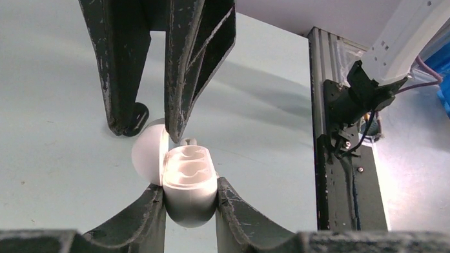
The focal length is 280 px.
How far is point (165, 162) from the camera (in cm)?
12.4
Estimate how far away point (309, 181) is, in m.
0.507
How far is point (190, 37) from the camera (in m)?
0.124
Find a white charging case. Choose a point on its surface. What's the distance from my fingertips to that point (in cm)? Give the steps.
Where the fingertips would meet: pixel (193, 183), depth ≈ 14.9 cm
White charging case: pixel (177, 168), depth ≈ 12.0 cm
Forward = object depth - fingertip depth = 12.0 - 14.9 = -2.9 cm
Right of the fingertips ≈ -0.6 cm
Down from the fingertips ≈ -1.0 cm
Total distance = sqrt(forward^2 + right^2 + down^2) = sqrt((-2.9)^2 + (-0.6)^2 + (-1.0)^2) = 3.1 cm
